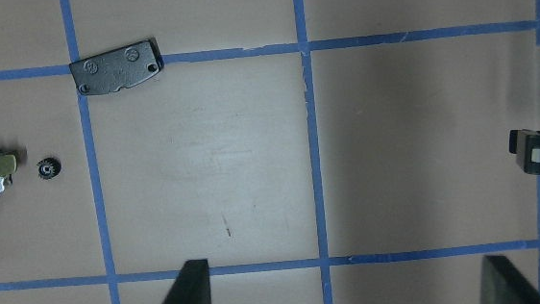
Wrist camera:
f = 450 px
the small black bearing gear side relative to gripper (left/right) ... Left.
